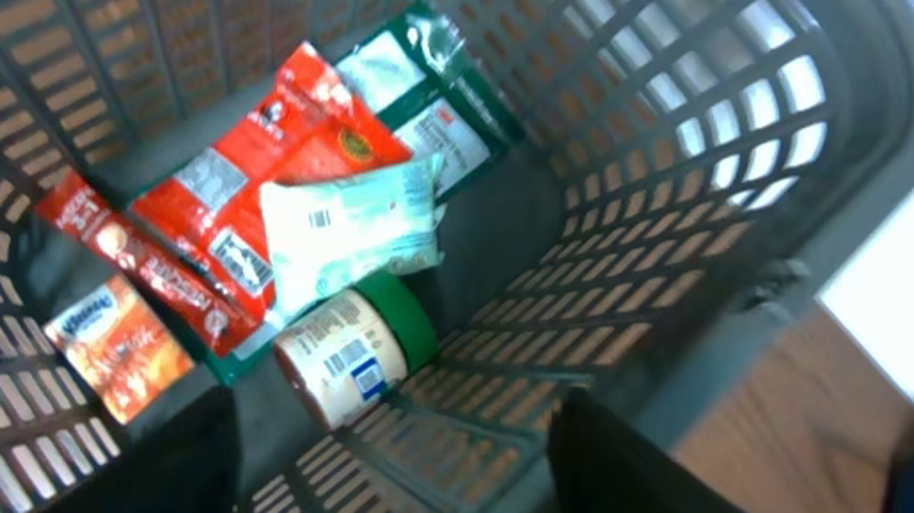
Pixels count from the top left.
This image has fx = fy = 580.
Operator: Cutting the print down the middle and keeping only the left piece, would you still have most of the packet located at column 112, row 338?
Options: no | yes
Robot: yes
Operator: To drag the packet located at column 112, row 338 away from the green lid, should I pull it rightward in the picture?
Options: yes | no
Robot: no
